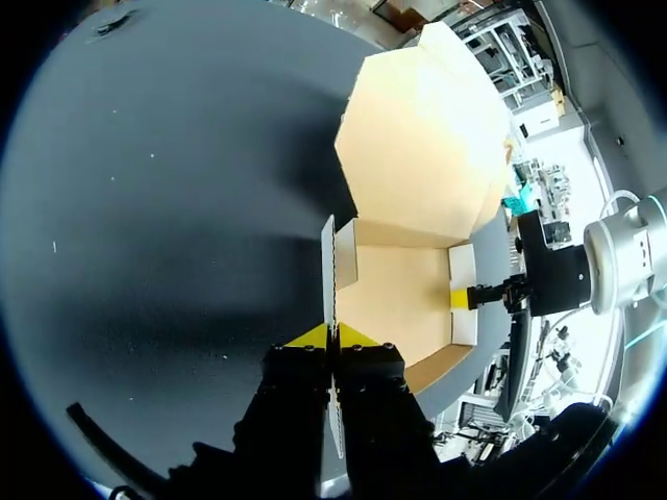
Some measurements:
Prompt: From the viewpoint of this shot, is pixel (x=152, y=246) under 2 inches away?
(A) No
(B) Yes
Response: (A)

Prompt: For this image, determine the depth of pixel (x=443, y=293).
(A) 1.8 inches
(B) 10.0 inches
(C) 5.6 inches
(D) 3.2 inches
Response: (B)

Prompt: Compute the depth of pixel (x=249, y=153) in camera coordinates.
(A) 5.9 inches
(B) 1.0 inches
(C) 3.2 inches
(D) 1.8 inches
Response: (A)

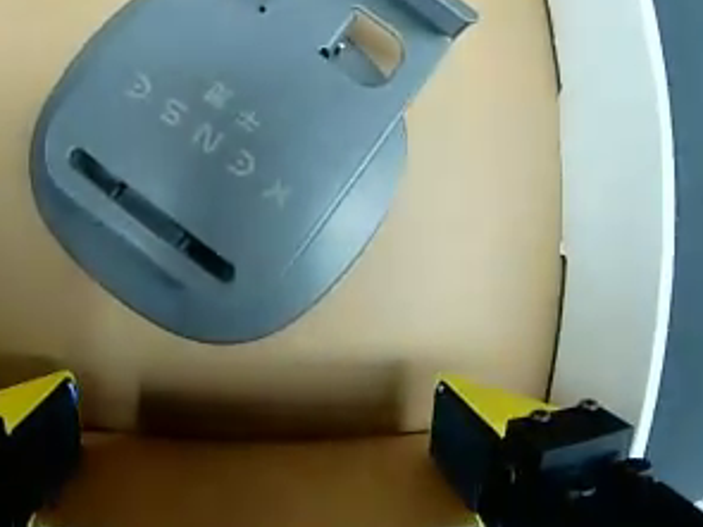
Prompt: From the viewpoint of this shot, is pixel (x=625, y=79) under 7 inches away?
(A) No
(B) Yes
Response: (B)

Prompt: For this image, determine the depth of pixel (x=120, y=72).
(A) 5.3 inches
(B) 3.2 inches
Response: (B)

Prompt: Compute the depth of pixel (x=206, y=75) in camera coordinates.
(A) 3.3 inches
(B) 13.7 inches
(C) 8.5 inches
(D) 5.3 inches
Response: (A)

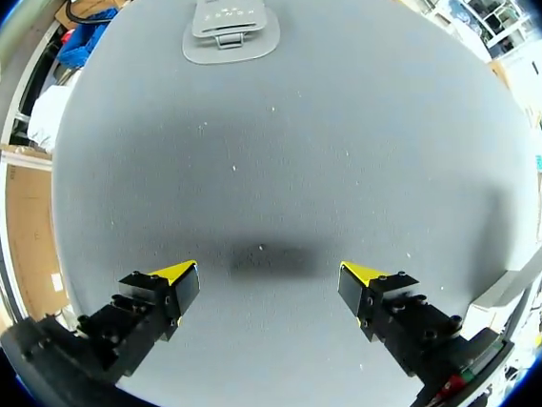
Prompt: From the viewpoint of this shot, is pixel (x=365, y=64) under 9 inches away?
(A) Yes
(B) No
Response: (A)

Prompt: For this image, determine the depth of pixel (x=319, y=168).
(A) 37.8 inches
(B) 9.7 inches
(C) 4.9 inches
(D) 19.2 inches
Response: (C)

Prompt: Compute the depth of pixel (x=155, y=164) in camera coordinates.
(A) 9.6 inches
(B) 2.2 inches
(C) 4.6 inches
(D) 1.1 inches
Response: (C)

